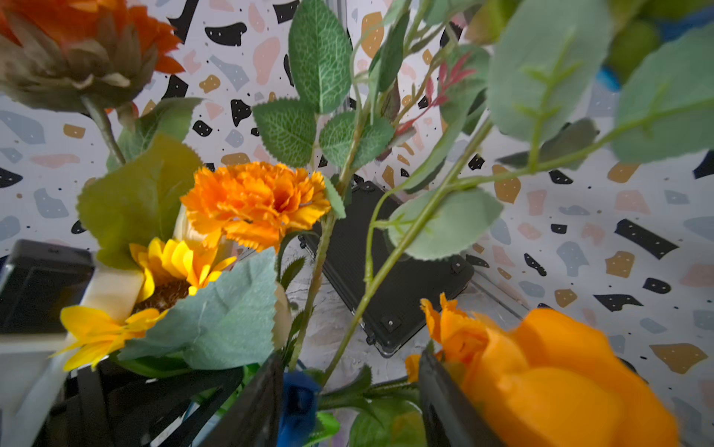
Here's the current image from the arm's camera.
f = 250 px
What's the move from fingertips to the orange bloom at (256, 200), per gripper axis, in millimetres?
Left: 46 mm, up: 43 mm, forward: 47 mm.
lateral delta fingertips to the green stem at (97, 114)
Measure in millimetres.
Left: 141 mm.
How far is the green stem at (97, 114) in front of your fingers, counting only the gripper's forward direction, in millimetres?
84 mm.
The green stem at (97, 114) relative to the end effector axis, up/down, as seen from the wrist camera, in millimetres?
Up: 76 mm.
